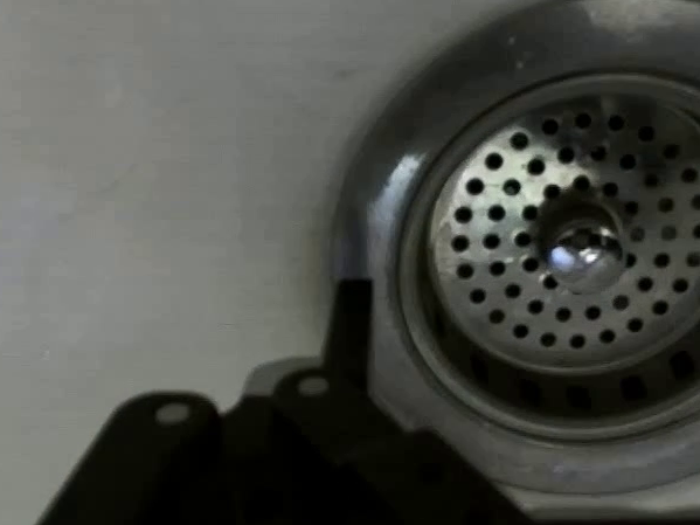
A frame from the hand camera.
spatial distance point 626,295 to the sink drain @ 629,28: 58 mm
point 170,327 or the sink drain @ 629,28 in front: The sink drain @ 629,28
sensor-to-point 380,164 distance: 165 mm
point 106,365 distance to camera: 187 mm
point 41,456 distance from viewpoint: 197 mm
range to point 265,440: 119 mm
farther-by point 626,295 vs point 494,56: 25 mm
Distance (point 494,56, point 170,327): 87 mm
